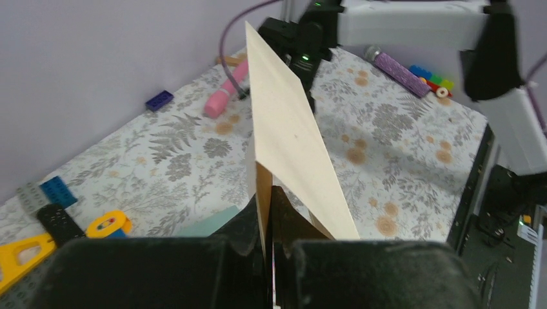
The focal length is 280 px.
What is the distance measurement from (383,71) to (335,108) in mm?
247

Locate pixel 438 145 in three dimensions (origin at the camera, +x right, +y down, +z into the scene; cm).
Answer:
(40.7, -3.1, 68.3)

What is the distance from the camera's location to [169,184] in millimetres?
558

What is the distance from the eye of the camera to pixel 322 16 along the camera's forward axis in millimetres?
394

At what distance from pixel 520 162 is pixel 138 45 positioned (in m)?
0.75

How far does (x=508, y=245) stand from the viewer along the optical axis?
0.54m

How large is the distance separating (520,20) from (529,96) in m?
0.38

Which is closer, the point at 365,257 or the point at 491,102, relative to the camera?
the point at 365,257

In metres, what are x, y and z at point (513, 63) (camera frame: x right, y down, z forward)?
(0.307, -0.121, 0.352)

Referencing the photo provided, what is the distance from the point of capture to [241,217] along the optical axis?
97mm

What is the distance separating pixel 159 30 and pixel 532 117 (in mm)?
693

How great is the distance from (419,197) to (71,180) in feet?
2.34

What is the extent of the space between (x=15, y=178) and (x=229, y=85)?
1.534 feet

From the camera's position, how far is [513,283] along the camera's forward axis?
1.621ft

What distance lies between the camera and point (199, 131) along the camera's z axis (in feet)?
2.12

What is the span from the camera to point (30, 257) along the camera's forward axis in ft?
1.48

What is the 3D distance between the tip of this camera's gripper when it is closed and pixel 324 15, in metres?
0.34

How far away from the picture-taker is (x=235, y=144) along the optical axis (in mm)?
633

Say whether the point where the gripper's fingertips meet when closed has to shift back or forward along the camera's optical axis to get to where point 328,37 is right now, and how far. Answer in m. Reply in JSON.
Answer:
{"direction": "forward", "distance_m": 0.264}

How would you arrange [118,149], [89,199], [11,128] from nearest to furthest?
[11,128], [89,199], [118,149]

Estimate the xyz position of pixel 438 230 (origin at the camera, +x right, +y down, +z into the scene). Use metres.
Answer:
(0.325, 0.145, 0.547)

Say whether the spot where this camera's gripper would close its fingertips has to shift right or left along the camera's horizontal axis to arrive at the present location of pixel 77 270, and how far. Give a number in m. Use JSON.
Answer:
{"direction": "left", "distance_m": 0.020}

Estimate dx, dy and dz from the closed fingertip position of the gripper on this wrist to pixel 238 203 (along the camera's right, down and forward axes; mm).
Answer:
(-68, 71, 397)

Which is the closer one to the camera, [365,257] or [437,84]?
[365,257]

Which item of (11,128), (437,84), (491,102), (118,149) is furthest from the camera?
(437,84)

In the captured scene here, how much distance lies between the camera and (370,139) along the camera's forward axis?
2.218 feet

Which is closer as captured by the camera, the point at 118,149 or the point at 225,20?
the point at 118,149
